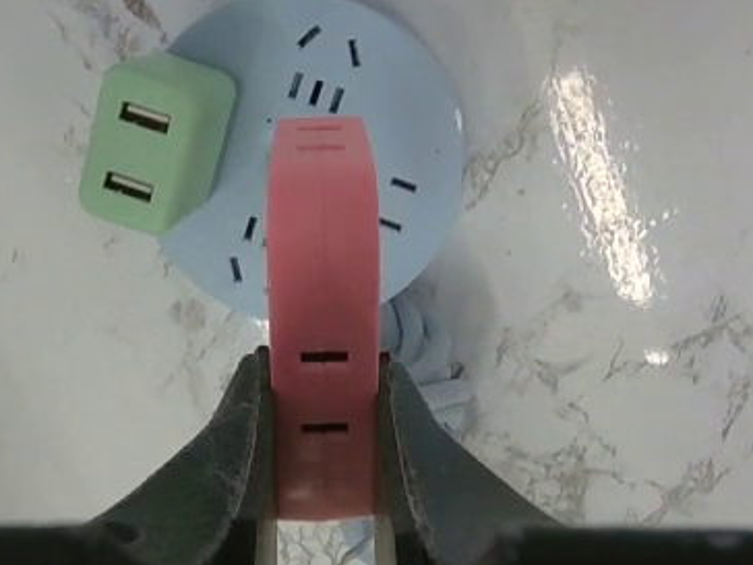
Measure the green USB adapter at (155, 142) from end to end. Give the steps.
Actual size ~ 4.5 cm
Edges: (133, 228), (178, 58)
Apparent size = sqrt((178 - 133)**2 + (228 - 58)**2) = 176 px
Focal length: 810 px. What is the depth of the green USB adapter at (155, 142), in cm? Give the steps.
Distance = focal length * actual size / apparent size = 810 * 4.5 / 176 = 20.7 cm
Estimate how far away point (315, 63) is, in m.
0.23
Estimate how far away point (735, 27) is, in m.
0.24
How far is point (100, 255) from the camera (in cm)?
29.0
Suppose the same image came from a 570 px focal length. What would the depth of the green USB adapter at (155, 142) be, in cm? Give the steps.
Distance = focal length * actual size / apparent size = 570 * 4.5 / 176 = 14.6 cm
